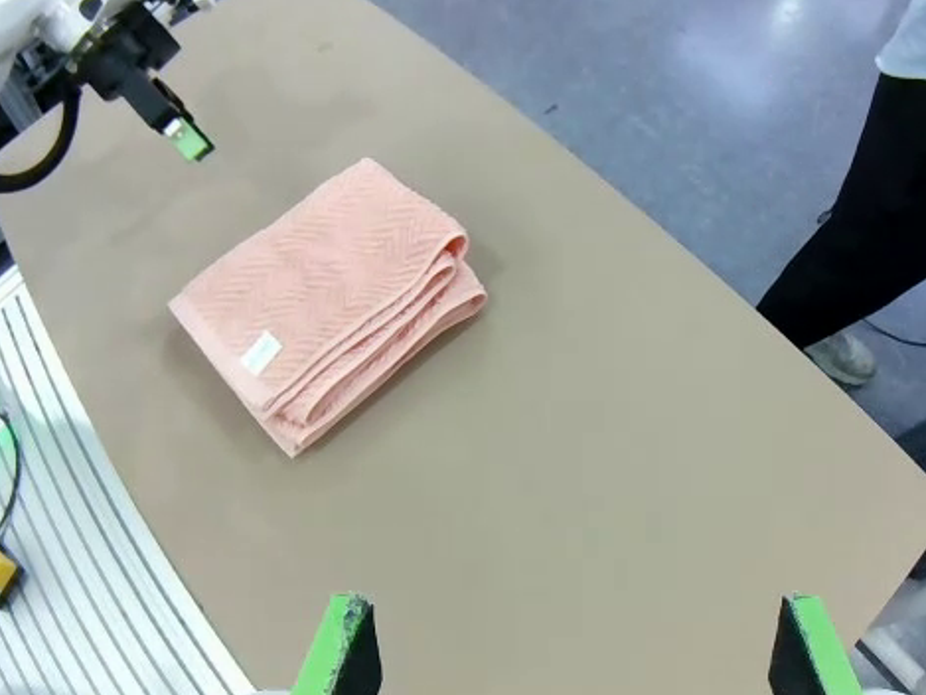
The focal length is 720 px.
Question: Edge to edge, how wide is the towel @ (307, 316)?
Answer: approximately 254 millimetres

